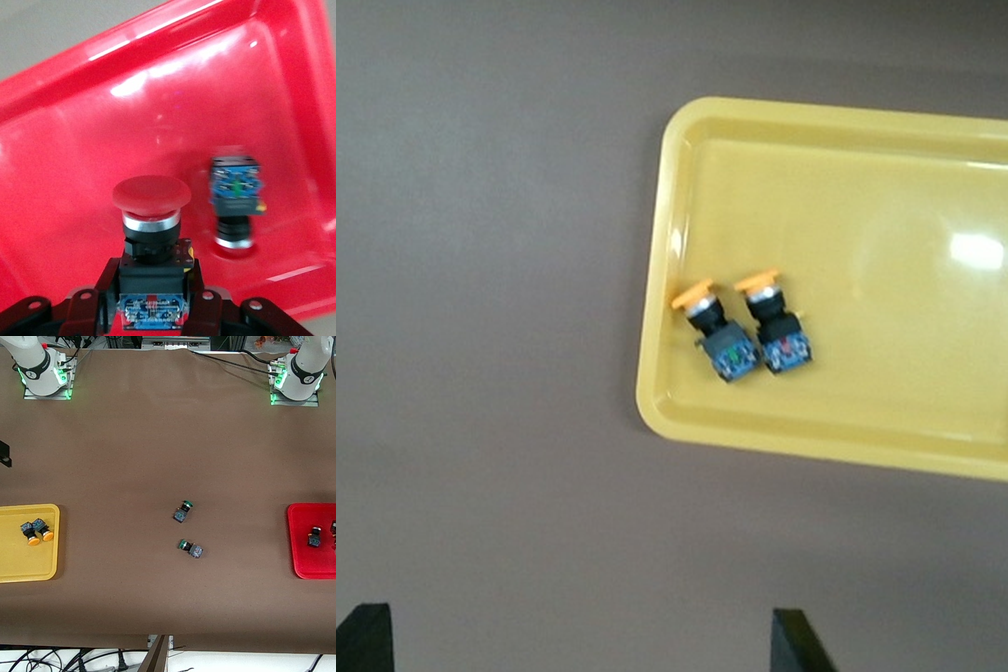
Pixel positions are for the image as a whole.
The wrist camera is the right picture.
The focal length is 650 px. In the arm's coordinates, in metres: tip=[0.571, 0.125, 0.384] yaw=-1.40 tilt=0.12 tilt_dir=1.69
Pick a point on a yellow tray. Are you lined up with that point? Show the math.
Yellow tray: at (927, 319)
Where the gripper would land: (667, 410)
Gap right in the picture ≈ 0.209 m
Gap up in the picture ≈ 0.072 m
Picture right, in the arm's axes = (cos(yaw), sin(yaw)) = (cos(-1.40), sin(-1.40)) = (0.170, -0.985)
Picture up, in the arm's axes = (-sin(yaw), cos(yaw)) = (0.985, 0.170)
Move = gap right × picture right + gap up × picture up = 0.209 × (0.170, -0.985) + 0.072 × (0.985, 0.170) = (0.106, -0.194) m
New position = tip + move = (0.571, 0.125) + (0.106, -0.194) = (0.677, -0.069) m
Length of the move = √(0.106² + (-0.194)²) = 0.221 m
Lined up (within 0.02 m)? 0.221 ≥ 0.02, so no
